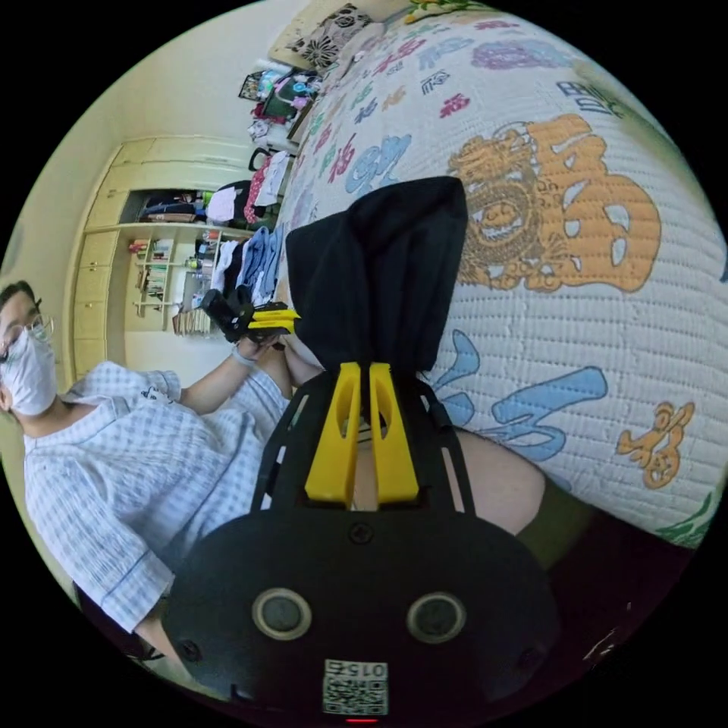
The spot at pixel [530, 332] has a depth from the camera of 4.0 inches.
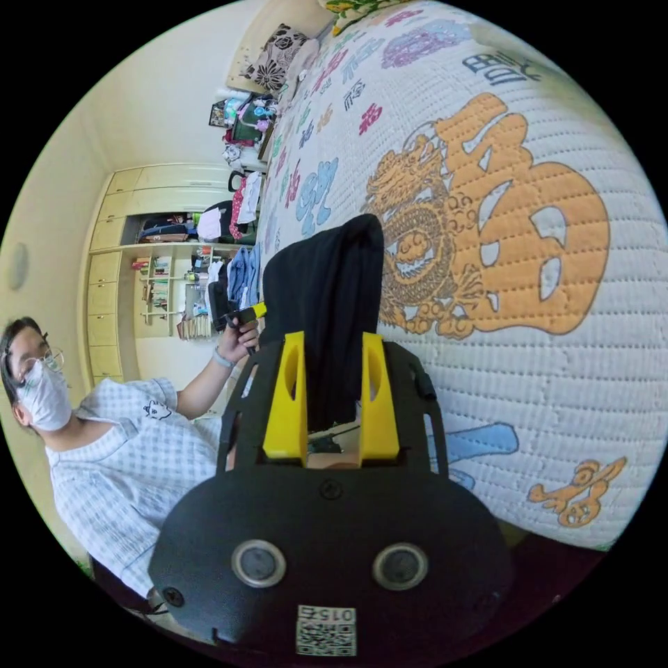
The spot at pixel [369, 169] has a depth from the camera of 5.5 inches.
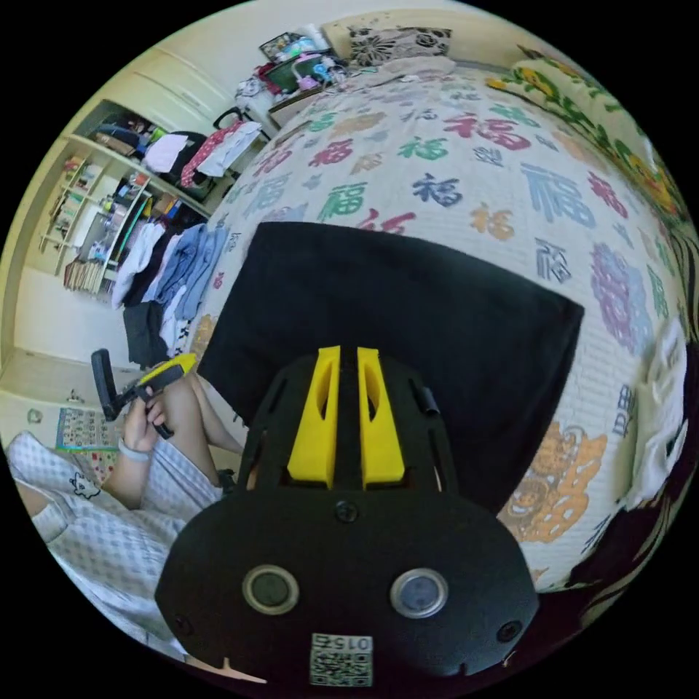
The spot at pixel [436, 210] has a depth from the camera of 9.2 inches.
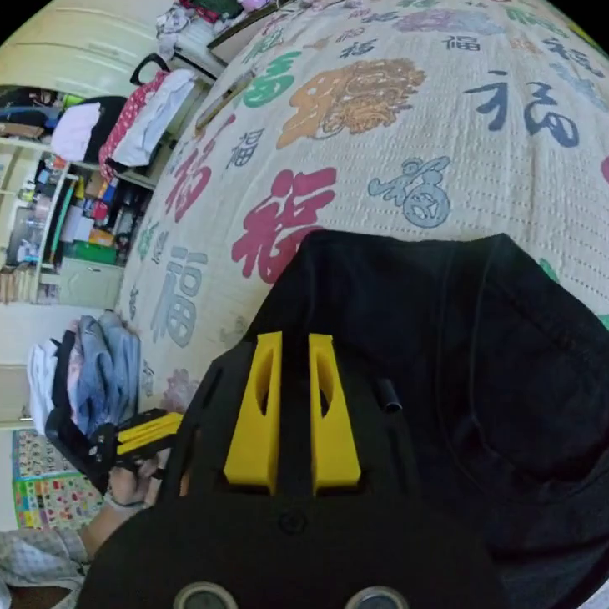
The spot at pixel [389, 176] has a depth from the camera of 5.5 inches.
